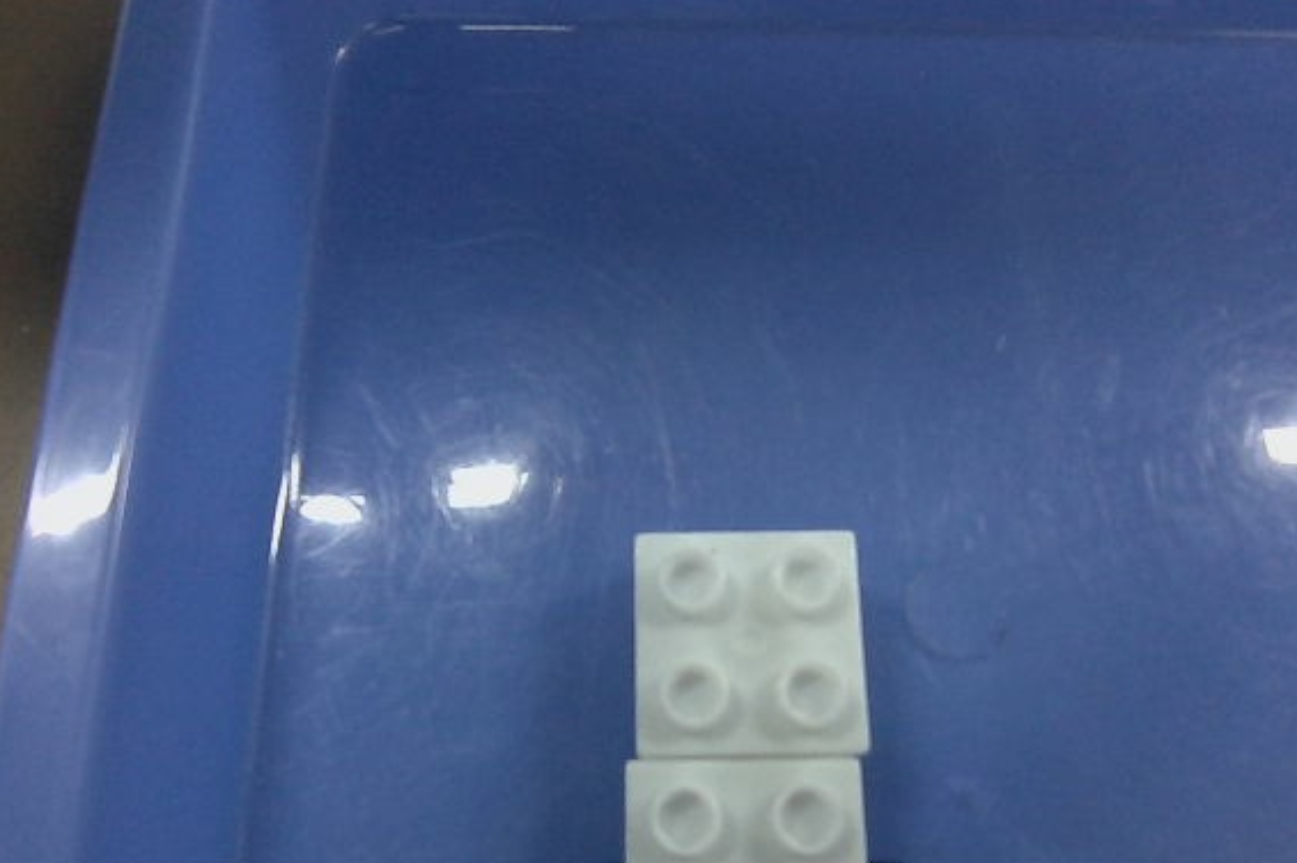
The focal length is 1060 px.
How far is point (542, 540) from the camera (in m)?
0.172
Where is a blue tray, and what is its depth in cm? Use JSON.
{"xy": [451, 306], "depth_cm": 18.5}
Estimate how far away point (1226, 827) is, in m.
0.159
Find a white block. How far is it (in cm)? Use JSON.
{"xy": [751, 657], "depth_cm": 14.6}
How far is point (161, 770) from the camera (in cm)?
14.7
